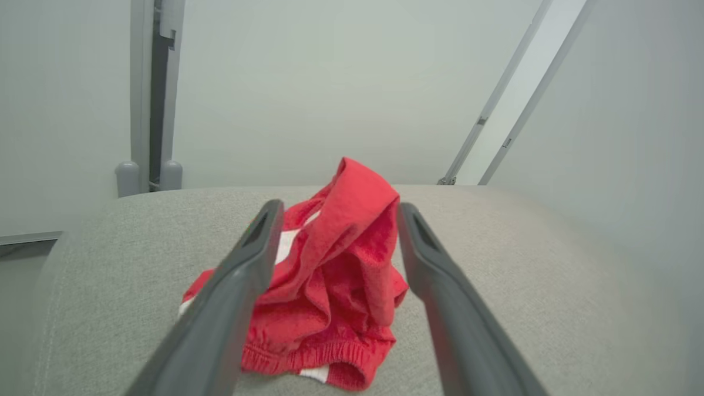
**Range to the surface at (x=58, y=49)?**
Approx. 0.397 m

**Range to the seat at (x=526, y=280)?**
Approx. 0.382 m

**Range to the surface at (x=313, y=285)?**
Approx. 0.172 m

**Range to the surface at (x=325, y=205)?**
Approx. 0.159 m

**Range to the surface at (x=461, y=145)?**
Approx. 1.210 m

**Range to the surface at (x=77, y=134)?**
Approx. 0.471 m

